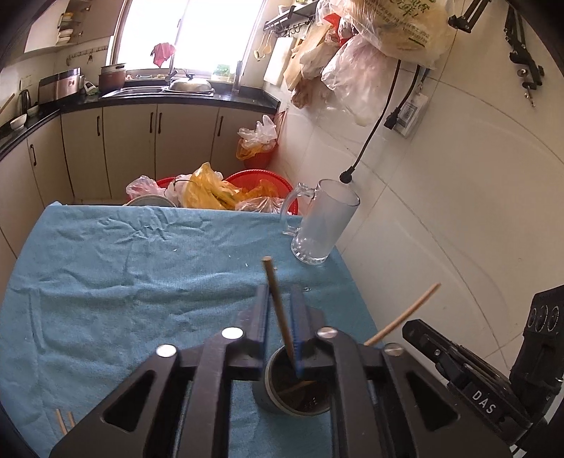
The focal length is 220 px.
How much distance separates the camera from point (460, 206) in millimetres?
294

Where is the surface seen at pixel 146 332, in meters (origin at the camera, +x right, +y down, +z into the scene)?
(-0.179, 0.131, 0.228)

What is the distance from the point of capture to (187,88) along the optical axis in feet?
3.33

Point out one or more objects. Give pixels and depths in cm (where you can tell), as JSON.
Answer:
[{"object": "wooden chopstick", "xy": [276, 299]}, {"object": "tiled wall", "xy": [440, 211], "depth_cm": 33.8}, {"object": "dark round cup", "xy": [262, 398]}, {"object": "clear glass mug", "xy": [322, 222]}, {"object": "blue cloth", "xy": [123, 281], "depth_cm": 26.3}]

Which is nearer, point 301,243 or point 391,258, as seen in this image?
point 301,243

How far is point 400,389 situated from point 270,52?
174.6 centimetres

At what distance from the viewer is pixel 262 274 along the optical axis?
0.36 m

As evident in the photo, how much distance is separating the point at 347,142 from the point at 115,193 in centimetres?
147.0

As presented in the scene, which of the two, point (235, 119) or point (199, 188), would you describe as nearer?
point (199, 188)

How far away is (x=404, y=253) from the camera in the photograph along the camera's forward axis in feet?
1.39

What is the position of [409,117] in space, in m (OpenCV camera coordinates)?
(0.292, -0.265, 0.370)

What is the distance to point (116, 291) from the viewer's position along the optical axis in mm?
247

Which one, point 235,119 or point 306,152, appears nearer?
point 306,152

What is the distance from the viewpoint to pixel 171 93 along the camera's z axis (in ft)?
3.13

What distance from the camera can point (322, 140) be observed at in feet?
2.38

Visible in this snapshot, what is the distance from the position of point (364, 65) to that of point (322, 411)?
66.7cm

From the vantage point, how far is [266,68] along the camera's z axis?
4.249 feet

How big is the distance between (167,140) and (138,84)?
71.0 cm
